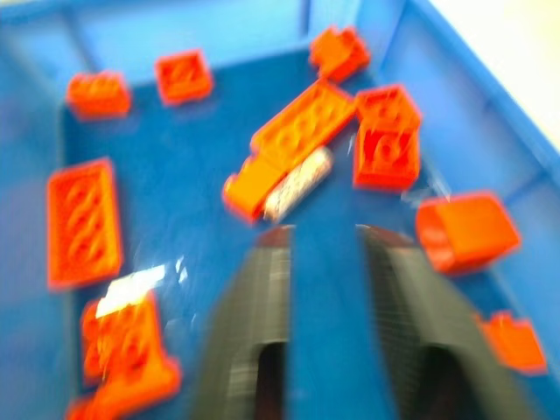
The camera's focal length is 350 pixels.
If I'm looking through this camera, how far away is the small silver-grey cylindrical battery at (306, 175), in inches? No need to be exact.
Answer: 7
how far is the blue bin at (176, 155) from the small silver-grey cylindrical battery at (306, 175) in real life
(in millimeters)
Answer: 79
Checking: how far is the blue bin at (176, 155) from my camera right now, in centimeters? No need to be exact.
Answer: 20
